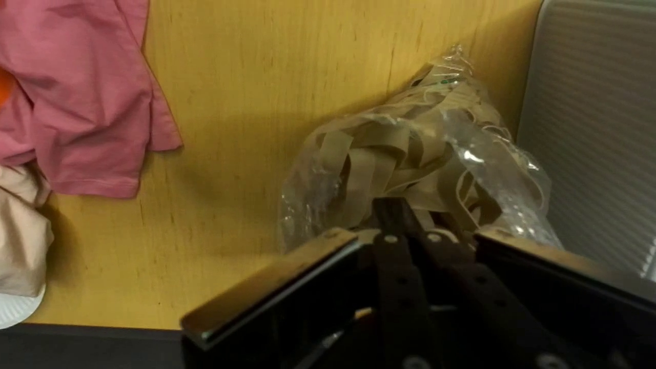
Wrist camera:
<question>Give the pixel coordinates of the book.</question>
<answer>I can't see the book here.</answer>
